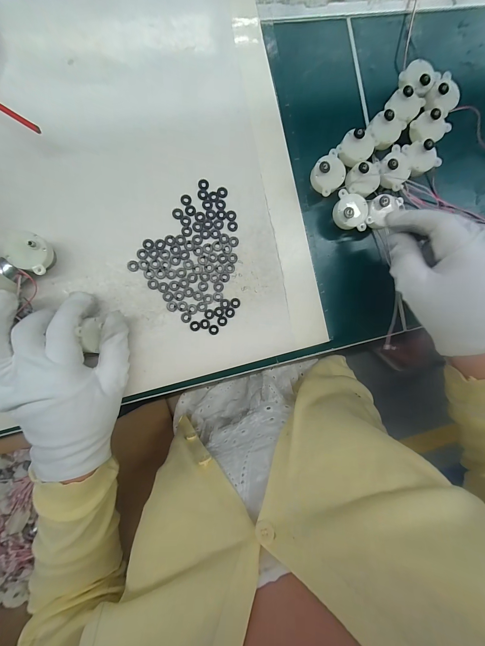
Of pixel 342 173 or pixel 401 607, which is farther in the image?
pixel 342 173

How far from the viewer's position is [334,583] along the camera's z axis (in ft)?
0.46

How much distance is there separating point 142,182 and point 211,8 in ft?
0.60

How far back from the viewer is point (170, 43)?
24.5cm

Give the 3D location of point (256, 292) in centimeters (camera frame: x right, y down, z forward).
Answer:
(1.5, -3.2, 26.7)

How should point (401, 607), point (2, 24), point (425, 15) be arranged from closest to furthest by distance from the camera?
1. point (401, 607)
2. point (2, 24)
3. point (425, 15)

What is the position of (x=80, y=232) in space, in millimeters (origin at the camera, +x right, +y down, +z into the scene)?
(-153, -86, 238)

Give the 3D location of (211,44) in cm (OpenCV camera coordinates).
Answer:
(-3.0, -27.7, 25.0)

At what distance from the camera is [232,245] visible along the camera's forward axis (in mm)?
261

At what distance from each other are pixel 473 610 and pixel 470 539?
0.125 ft

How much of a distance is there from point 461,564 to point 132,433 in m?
0.36

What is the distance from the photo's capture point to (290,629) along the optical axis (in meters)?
0.13

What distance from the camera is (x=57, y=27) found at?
0.23 meters

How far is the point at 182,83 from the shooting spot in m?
0.25

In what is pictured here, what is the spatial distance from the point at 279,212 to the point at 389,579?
0.29m

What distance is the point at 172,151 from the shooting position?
0.25m

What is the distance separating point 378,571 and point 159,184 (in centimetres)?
33.6

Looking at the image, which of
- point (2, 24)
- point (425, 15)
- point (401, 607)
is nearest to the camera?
point (401, 607)

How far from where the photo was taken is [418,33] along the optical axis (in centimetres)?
27.9

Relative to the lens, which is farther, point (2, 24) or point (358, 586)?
point (2, 24)

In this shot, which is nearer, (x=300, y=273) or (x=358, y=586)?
(x=358, y=586)

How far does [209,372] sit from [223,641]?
176 mm

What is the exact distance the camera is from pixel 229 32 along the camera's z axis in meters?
0.25
